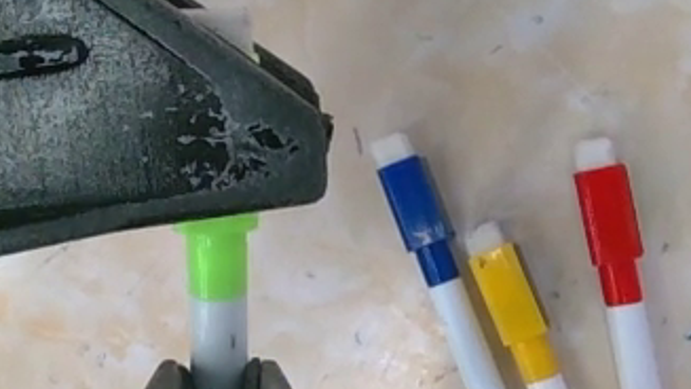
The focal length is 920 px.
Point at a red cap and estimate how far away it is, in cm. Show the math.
Pixel: (607, 199)
Edge pixels: (598, 167), (627, 303)
Apparent span = sqrt((627 - 598)**2 + (303 - 167)**2) = 139 px
True span ~ 3.3 cm
Depth = focal length * true span / apparent span = 920 * 3.3 / 139 = 21.8 cm
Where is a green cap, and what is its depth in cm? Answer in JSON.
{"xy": [214, 235], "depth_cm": 13.4}
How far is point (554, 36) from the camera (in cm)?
23.4
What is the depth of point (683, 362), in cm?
22.4
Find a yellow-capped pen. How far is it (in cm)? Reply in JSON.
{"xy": [495, 263], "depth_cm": 22.8}
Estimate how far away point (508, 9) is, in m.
0.239
